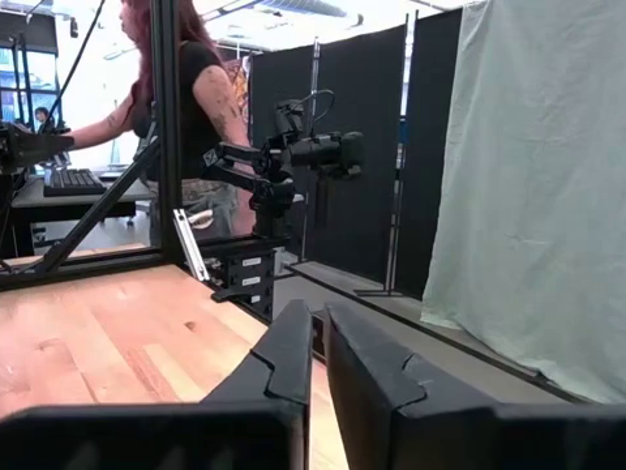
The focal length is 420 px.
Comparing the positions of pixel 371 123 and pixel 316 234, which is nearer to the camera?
pixel 371 123

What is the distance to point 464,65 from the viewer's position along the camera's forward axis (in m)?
2.54

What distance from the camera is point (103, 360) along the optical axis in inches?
18.11

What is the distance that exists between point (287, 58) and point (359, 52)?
2.344ft

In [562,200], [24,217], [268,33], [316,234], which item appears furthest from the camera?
[268,33]

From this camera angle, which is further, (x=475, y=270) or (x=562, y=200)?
(x=475, y=270)

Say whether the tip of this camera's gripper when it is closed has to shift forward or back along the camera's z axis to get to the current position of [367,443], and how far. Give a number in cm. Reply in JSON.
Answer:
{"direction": "back", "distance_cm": 3.8}

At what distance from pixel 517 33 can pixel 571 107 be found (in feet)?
1.64

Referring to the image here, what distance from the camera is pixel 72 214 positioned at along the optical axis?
4.038 feet

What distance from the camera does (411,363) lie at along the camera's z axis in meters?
0.07

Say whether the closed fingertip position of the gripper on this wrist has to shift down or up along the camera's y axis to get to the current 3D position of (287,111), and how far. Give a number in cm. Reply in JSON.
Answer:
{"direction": "up", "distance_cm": 30.7}

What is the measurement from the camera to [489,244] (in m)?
2.52

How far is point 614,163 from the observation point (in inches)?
78.78

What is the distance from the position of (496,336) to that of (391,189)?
1.20 metres

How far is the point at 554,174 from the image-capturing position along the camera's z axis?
2205 millimetres

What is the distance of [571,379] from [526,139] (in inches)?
49.15

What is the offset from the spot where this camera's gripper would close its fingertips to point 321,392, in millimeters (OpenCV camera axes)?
(7, 131, 297)

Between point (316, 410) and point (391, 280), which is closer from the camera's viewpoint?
point (316, 410)

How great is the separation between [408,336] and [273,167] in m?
2.01

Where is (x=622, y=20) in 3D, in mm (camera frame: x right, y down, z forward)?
(1322, -921, 1926)

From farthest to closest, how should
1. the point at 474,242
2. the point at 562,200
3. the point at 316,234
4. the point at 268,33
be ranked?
the point at 268,33 → the point at 316,234 → the point at 474,242 → the point at 562,200

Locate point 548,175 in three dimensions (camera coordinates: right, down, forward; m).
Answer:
(1.181, -0.299, 2.227)

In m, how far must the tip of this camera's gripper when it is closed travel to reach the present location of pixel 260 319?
0.52

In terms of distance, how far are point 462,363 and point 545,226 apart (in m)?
0.85

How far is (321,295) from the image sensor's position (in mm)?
3215

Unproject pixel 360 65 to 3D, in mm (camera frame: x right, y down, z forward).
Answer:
(347, -1260, 3194)

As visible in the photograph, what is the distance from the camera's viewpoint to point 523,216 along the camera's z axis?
2346mm
